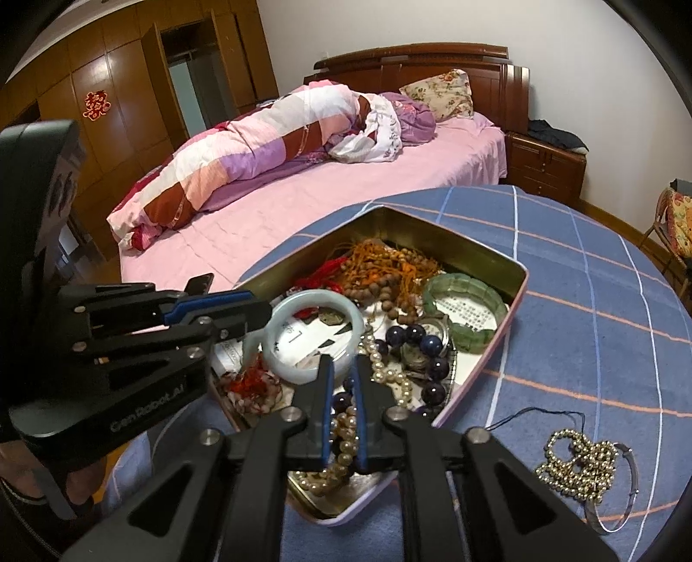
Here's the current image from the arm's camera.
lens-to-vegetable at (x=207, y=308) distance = No vegetable visible
